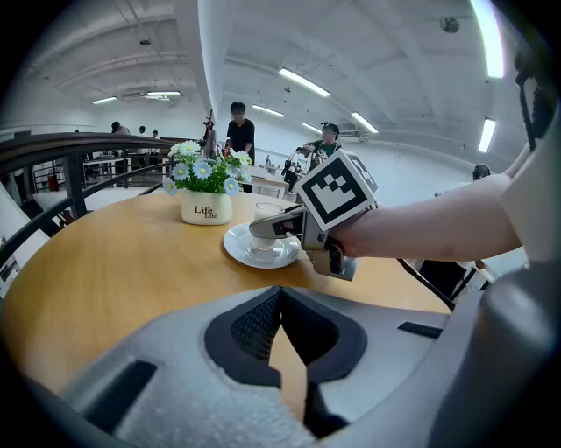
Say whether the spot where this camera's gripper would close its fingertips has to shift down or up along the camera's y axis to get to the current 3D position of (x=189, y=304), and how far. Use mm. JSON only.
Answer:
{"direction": "down", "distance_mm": 41}

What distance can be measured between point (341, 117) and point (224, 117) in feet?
14.909

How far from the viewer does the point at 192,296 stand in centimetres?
13.2

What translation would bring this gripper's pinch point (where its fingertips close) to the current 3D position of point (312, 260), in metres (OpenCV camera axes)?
(0.039, 0.003, 0.083)

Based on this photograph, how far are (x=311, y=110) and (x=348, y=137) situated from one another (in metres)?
1.919

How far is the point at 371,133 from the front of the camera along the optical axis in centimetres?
392.4

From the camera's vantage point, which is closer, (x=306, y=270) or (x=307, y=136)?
(x=306, y=270)

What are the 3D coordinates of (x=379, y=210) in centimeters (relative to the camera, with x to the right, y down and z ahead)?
(11.8, -1.6, 13.9)

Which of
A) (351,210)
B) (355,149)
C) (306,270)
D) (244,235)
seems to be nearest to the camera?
(351,210)

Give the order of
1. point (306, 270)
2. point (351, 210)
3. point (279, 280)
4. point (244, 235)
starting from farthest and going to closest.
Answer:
point (244, 235) > point (306, 270) > point (279, 280) > point (351, 210)

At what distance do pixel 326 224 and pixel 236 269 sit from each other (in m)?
0.148

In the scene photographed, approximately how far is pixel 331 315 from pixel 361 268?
10.04 inches

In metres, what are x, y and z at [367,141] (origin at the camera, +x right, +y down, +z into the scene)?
(3.430, -3.276, 4.216)

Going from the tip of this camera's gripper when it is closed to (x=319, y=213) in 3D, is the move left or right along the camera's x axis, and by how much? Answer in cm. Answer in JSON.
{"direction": "right", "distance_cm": 3.3}

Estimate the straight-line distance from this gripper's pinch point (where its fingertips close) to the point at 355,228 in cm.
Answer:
10.1

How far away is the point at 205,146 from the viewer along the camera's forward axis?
6.599ft

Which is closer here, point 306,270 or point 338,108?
point 306,270

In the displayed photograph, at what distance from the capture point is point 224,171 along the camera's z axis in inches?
9.59

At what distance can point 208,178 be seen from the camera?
0.773 ft

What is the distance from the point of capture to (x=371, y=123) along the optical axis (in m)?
2.896

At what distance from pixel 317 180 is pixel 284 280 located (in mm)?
151

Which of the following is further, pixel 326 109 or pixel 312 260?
pixel 326 109

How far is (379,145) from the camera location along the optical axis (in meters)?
3.992

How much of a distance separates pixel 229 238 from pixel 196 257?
7.1cm

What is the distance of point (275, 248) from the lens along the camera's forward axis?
0.253m

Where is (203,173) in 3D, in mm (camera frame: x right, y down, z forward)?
(-143, -92, 216)

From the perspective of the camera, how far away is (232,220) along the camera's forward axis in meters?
0.336
